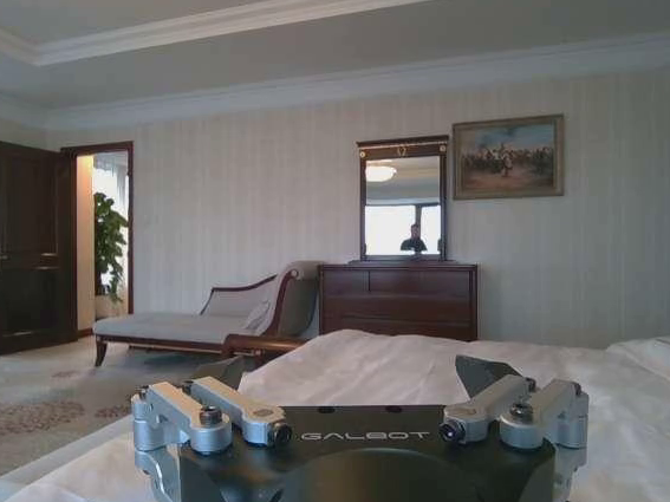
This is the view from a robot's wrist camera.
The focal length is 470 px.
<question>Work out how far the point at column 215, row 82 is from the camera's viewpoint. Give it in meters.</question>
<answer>3.99</answer>
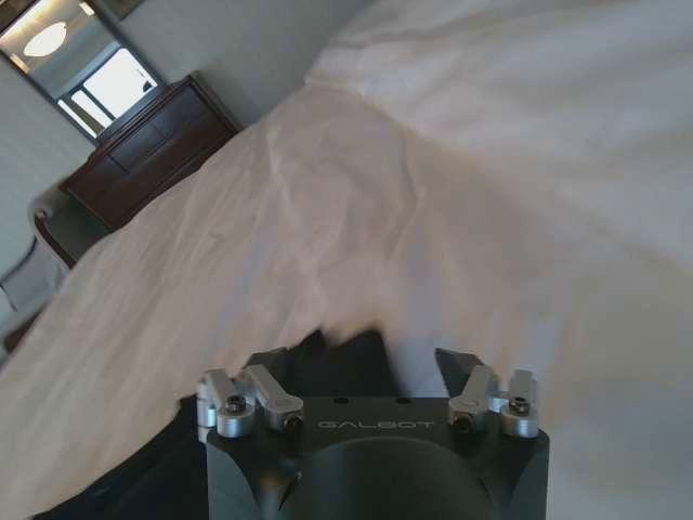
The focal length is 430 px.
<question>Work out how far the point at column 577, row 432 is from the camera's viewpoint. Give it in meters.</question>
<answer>0.22</answer>
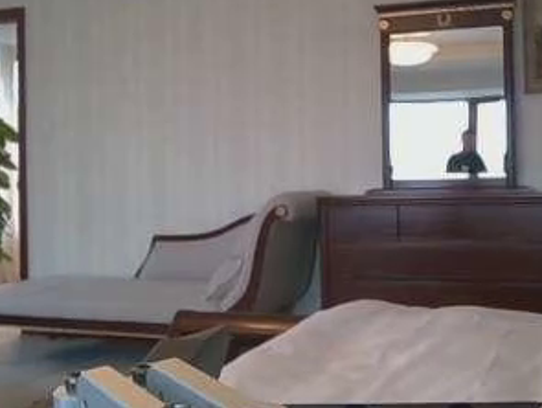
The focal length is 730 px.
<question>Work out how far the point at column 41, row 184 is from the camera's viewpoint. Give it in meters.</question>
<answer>4.62</answer>
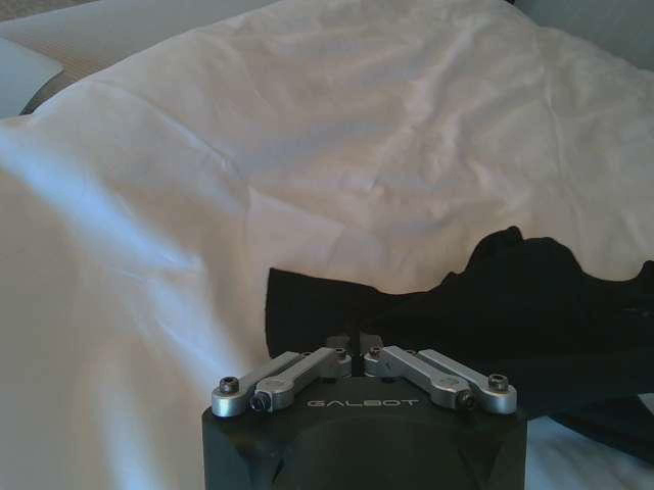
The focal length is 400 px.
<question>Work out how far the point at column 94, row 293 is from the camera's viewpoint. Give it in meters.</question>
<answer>0.21</answer>
